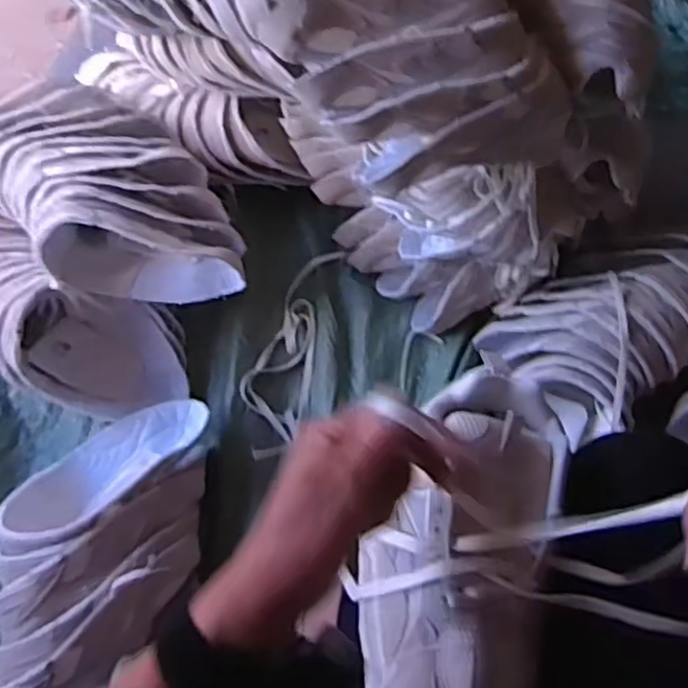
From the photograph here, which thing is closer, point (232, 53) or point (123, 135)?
point (232, 53)

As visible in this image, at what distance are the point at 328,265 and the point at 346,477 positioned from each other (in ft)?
2.292

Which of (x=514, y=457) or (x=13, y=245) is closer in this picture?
(x=514, y=457)

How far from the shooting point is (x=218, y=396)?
0.982m

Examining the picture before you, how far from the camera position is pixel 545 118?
2.065 feet

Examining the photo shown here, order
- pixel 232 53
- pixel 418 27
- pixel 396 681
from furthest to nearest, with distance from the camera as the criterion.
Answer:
pixel 232 53 > pixel 418 27 > pixel 396 681

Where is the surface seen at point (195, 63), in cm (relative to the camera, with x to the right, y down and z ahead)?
(-19.2, -37.8, 91.2)

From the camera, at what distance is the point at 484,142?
0.618 metres

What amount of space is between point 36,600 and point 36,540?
0.057 m

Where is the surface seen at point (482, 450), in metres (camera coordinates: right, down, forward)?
(0.094, 0.069, 0.445)

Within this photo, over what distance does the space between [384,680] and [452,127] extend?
1.464 feet

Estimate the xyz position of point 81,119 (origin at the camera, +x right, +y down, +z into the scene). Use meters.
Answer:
(-0.348, -0.312, 0.975)

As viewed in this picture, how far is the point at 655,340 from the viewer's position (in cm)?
75.8

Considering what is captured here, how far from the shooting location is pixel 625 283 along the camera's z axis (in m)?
0.780

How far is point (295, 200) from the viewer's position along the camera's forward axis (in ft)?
3.513

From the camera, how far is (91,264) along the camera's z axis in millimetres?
955

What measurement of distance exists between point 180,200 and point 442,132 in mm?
403

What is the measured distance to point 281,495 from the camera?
35.1 cm

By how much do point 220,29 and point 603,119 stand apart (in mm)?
449

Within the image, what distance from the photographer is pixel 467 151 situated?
622 millimetres

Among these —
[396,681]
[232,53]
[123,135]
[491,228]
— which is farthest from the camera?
[123,135]

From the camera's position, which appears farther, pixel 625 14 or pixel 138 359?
pixel 138 359

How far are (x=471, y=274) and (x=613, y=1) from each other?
1.279 feet
